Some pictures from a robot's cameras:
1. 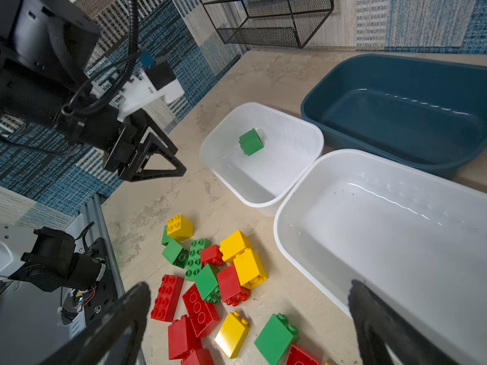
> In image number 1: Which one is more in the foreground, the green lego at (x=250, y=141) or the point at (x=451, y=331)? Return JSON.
{"estimate": "point at (x=451, y=331)"}
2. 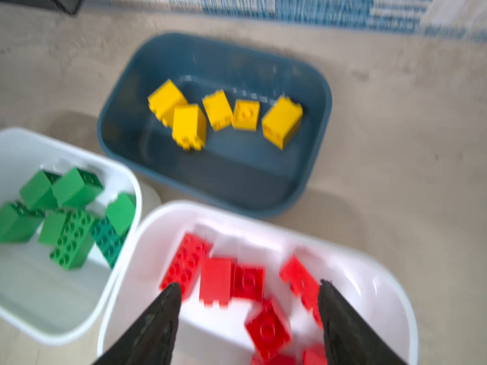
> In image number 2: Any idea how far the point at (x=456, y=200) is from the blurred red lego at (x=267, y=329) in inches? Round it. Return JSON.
{"estimate_in": 9}
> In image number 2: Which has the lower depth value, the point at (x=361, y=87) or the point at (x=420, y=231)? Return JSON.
{"estimate": "point at (x=420, y=231)"}
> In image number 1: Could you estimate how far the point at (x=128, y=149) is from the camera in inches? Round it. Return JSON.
{"estimate_in": 10}
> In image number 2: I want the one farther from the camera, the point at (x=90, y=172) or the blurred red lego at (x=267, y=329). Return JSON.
{"estimate": "point at (x=90, y=172)"}
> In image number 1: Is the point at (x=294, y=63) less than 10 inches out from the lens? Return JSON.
{"estimate": false}
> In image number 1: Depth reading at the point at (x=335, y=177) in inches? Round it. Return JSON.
{"estimate_in": 12}
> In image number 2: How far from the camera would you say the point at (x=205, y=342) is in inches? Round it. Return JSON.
{"estimate_in": 9}
